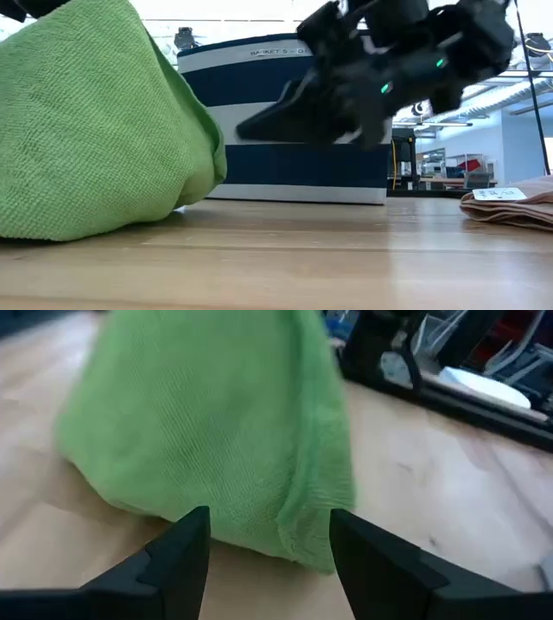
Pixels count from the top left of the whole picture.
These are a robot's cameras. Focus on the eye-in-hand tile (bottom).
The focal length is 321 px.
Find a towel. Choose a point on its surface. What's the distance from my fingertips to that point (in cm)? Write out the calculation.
Where the fingertips would meet: pixel (271, 521), depth ≈ 10.9 cm
Towel: pixel (210, 416), depth ≈ 14.9 cm
Ahead = object depth - fingertip depth = 14.9 - 10.9 = 4.0 cm
Right of the fingertips ≈ -2.4 cm
Down from the fingertips ≈ -4.2 cm
Distance = sqrt(ahead^2 + right^2 + down^2) = sqrt(4.0^2 + (-2.4)^2 + (-4.2)^2) = 6.3 cm
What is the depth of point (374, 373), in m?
0.439
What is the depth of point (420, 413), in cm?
42.8
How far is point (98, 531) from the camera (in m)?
0.173
